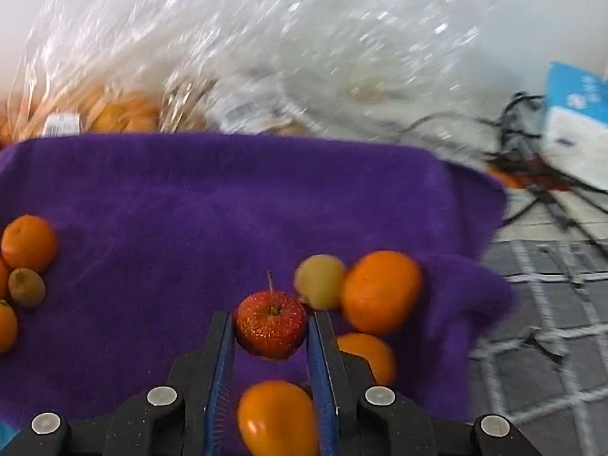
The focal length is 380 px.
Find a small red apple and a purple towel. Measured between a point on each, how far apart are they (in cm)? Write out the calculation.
Small red apple: pixel (271, 320), depth ≈ 11.1 cm
Purple towel: pixel (168, 225), depth ≈ 24.1 cm
Gap across the image ≈ 7.2 cm
Depth gap = 24.1 - 11.1 = 13.0 cm
Distance = √(gap across the image² + depth gap²) = √(7.2² + 13.0²) = 14.9 cm
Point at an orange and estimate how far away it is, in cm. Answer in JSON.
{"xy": [381, 290], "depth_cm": 15.9}
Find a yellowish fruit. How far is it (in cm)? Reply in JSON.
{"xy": [319, 275], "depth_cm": 17.9}
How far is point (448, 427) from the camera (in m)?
0.068
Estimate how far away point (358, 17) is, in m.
0.255
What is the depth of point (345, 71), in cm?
29.3
